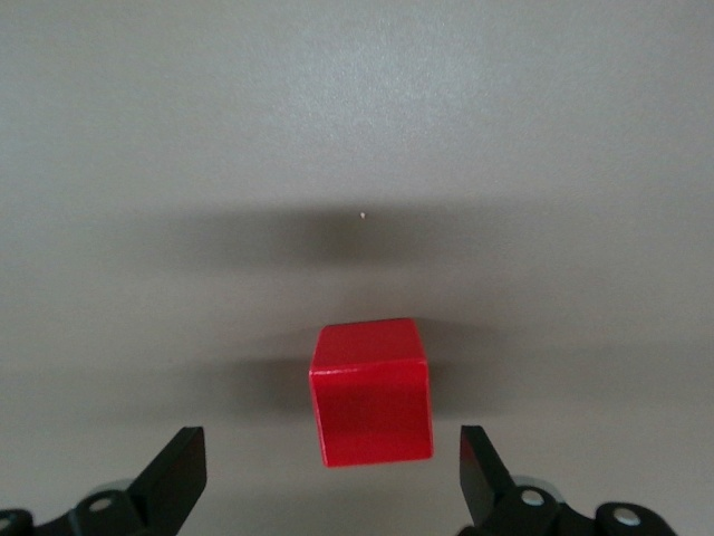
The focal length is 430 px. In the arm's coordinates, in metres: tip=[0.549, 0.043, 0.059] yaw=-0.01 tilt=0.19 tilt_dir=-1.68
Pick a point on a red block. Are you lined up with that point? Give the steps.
Red block: at (368, 369)
Where the gripper would land: (337, 403)
Error right in the image ~ 0.014 m
Error up in the image ~ 0.015 m
Image right, in the arm's axes = (cos(yaw), sin(yaw)) = (cos(-0.01), sin(-0.01)) = (1.000, -0.010)
Image up, in the arm's axes = (-sin(yaw), cos(yaw)) = (0.010, 1.000)
Move = error right * image right + error up * image up = 0.014 * (1.000, -0.010) + 0.015 * (0.010, 1.000) = (0.014, 0.015) m
Goal = tip + move = (0.549, 0.043) + (0.014, 0.015) = (0.563, 0.058) m
Length of the move = sqrt(0.014**2 + 0.015**2) = 0.021 m
Lined up (within 0.02 m)? 0.021 >= 0.02, so no
